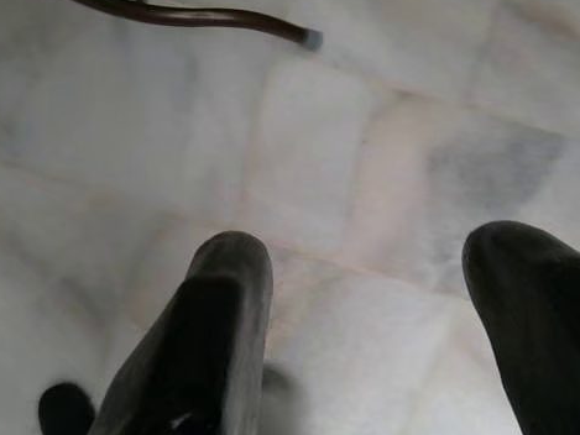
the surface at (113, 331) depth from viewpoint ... 25.7 in
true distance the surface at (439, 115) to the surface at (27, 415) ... 26.5 in
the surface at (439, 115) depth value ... 26.9 in
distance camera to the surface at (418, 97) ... 27.2 in
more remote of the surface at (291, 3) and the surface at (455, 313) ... the surface at (291, 3)
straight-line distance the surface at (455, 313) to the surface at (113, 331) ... 17.5 in
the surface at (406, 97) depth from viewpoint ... 27.2 in
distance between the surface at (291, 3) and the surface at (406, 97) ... 8.9 in
